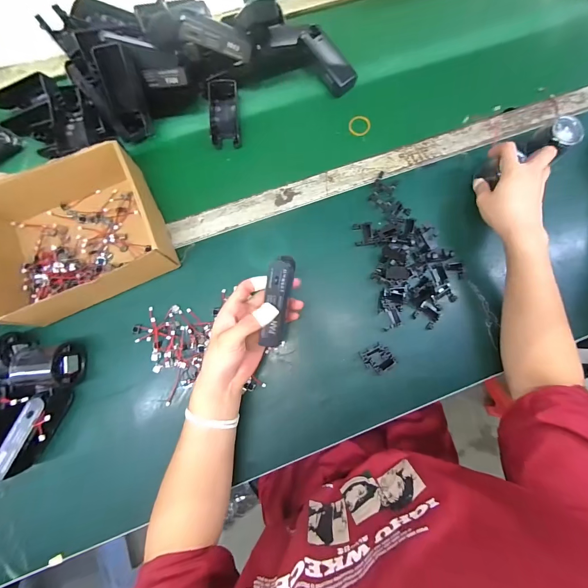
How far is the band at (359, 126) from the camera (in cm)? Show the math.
Endpoints: (348, 126), (371, 126)
Physical size ≈ 4.0 cm
Apparent size = 371 − 348 = 23 px
Focal length ≈ 290 px
Distance = focal length × physical size ÷ apparent size = 290 × 4.0 ÷ 23 = 50.4 cm
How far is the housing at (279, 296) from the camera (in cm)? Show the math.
Endpoints: (283, 255), (270, 348)
Physical size ≈ 10.9 cm
Apparent size = √((283 − 270)² + (348 − 255)²) = 94 px
Distance = focal length × physical size ÷ apparent size = 290 × 10.9 ÷ 94 = 33.6 cm
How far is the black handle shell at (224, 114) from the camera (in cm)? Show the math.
Endpoints: (215, 78), (220, 148)
Physical size ≈ 11.4 cm
Apparent size = √((220 − 215)² + (148 − 78)²) = 70 px
Distance = focal length × physical size ÷ apparent size = 290 × 11.4 ÷ 70 = 47.2 cm
